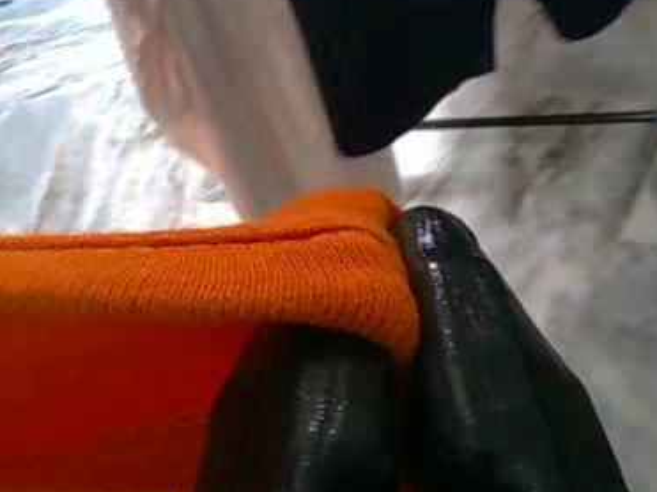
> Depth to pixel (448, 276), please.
The camera is 6.8 cm from pixel (448, 276).
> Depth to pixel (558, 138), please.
The camera is 110.0 cm from pixel (558, 138).
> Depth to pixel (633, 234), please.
The camera is 95.1 cm from pixel (633, 234).
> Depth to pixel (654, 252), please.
The camera is 92.5 cm from pixel (654, 252).
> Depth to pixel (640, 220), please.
The camera is 96.3 cm from pixel (640, 220).
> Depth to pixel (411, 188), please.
The camera is 110.5 cm from pixel (411, 188).
